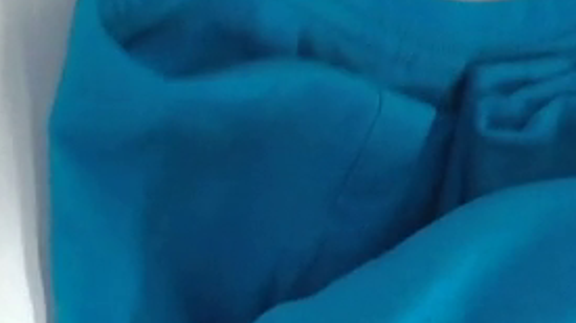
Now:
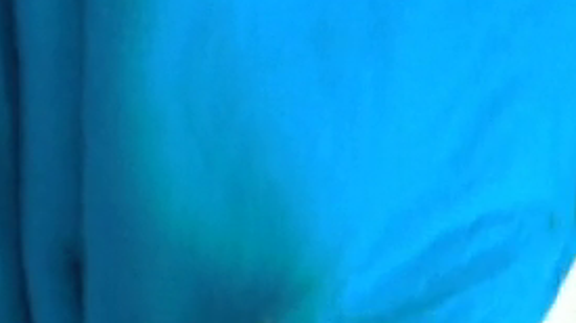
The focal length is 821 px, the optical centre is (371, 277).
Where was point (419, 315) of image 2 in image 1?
out of view
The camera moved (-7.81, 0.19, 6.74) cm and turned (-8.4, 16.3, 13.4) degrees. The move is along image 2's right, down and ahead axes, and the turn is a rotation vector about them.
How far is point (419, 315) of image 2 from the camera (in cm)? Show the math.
Same point in image 1: out of view, so can't triangulate
Estimated depth ≈ 19.3 cm
